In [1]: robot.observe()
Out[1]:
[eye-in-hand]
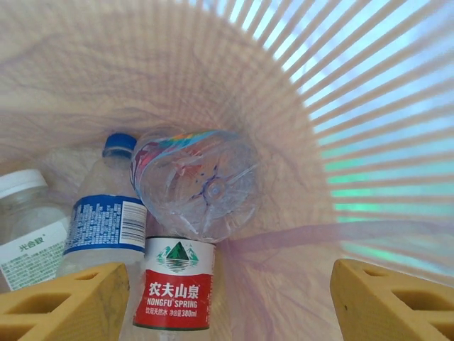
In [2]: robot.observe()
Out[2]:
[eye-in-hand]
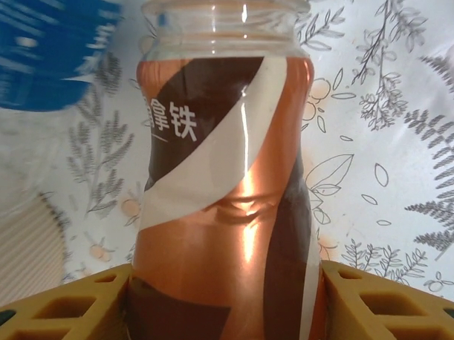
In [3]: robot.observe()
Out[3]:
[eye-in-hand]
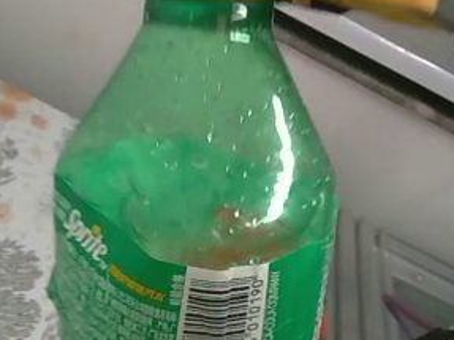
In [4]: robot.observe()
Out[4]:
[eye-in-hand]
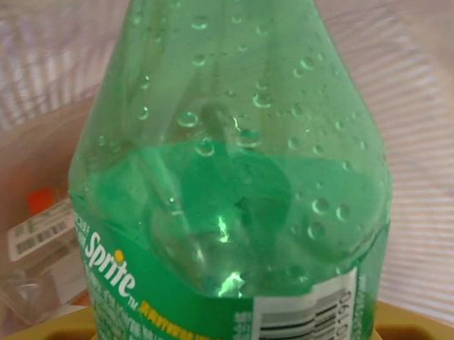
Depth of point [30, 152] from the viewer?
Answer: 18.5cm
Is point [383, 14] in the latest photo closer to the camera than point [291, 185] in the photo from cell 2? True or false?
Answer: false
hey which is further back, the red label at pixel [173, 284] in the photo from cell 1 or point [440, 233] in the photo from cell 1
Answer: the red label at pixel [173, 284] in the photo from cell 1
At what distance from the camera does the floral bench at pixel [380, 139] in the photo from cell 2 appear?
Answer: 12.9cm
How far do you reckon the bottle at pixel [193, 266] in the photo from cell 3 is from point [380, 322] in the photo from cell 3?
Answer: 63.0cm
